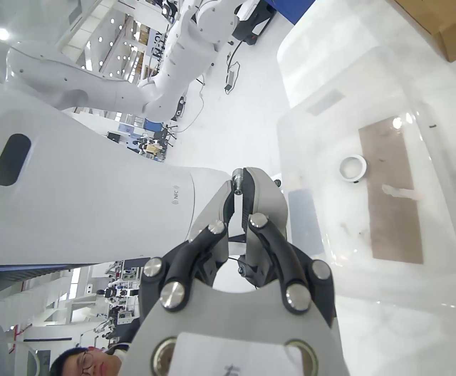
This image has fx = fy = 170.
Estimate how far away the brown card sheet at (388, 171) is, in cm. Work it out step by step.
Real span ≈ 21.7 cm
Edges: (383, 120), (398, 261)
Apparent span = √((398 − 383)² + (261 − 120)²) = 142 px
Depth = focal length × real span ÷ apparent span = 170 × 21.7 ÷ 142 = 26.0 cm
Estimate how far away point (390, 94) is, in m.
0.266
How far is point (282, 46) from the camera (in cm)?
51.2
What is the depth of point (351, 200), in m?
0.291
